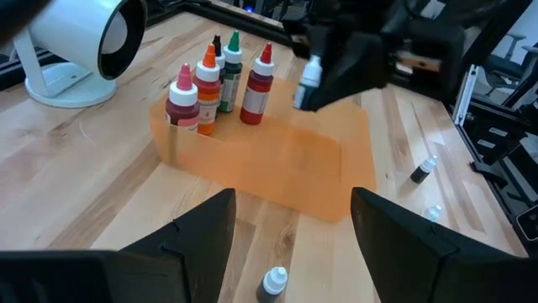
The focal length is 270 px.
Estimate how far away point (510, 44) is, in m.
3.424
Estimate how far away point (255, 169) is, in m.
0.289
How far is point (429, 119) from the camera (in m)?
0.621
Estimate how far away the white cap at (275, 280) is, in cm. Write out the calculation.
Physical span ~ 1.9 cm
Endpoints: (263, 280), (287, 280)
Apparent span = 287 - 263 = 24 px
Distance = focal length * physical span / apparent span = 270 * 1.9 / 24 = 21.4 cm
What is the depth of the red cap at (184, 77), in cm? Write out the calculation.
Physical span ~ 2.4 cm
Endpoints: (184, 63), (184, 89)
Apparent span = 89 - 63 = 26 px
Distance = focal length * physical span / apparent span = 270 * 2.4 / 26 = 24.9 cm
